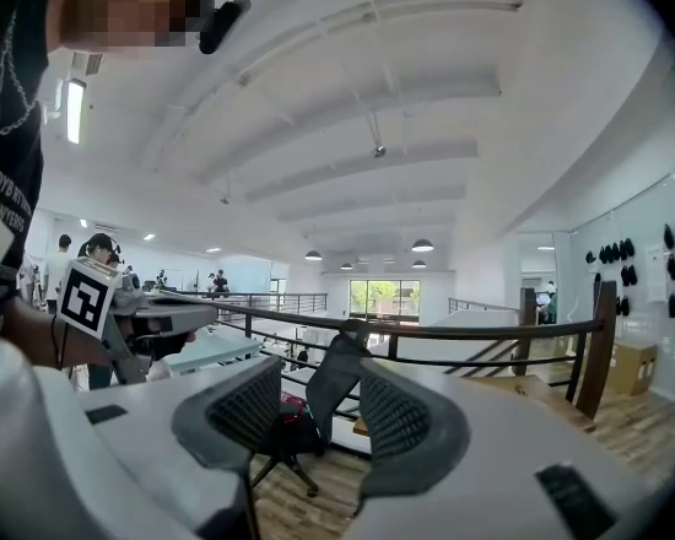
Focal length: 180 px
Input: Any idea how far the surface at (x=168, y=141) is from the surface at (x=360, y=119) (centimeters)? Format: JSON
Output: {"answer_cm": 285.8}
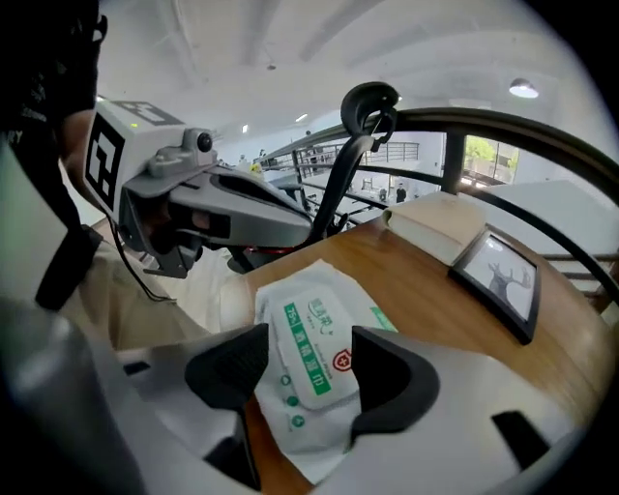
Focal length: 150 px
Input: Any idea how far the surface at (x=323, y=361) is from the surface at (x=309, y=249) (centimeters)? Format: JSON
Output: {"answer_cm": 20.0}
